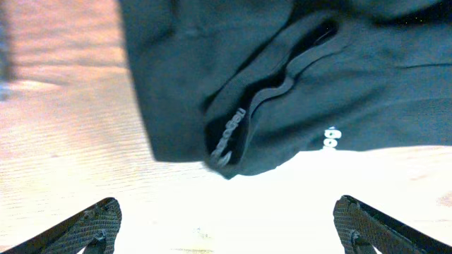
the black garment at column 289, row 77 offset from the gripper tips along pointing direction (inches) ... 5.4
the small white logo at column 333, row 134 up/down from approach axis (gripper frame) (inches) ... down 1.5
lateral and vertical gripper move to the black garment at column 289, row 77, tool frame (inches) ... right 2.3, up 0.8
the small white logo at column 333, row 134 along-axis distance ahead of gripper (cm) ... 13.6
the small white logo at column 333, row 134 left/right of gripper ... right
